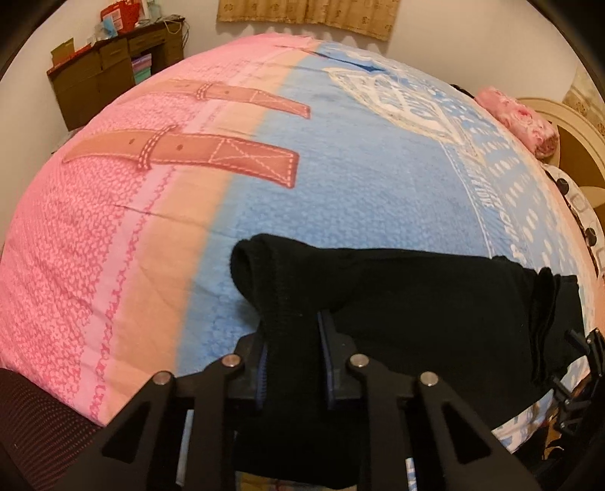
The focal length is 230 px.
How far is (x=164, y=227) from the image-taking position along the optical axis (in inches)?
5.73

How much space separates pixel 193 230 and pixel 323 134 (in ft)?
0.586

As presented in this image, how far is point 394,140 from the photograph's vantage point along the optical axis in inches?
10.25

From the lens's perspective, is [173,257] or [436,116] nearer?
[173,257]

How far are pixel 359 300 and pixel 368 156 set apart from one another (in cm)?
16.9

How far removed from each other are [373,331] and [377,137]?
0.243 m

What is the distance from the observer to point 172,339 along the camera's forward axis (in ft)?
0.395

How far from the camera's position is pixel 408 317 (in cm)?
13.3

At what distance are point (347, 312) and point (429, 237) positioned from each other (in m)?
0.115

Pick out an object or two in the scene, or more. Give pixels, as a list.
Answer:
- pink pillow [517, 120]
- headboard [566, 128]

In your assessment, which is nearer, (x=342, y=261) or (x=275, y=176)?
(x=342, y=261)

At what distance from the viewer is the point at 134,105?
0.641ft

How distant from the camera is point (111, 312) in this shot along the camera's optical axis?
115 millimetres

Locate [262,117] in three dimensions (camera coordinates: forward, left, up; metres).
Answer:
(0.225, 0.038, 0.158)

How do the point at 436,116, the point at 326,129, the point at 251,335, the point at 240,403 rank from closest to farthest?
the point at 240,403 < the point at 251,335 < the point at 326,129 < the point at 436,116

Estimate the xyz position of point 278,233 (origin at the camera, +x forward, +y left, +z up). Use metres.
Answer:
(0.162, 0.012, 0.016)

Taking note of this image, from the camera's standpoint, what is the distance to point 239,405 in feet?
0.206

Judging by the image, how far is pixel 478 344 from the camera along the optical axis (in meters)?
0.126
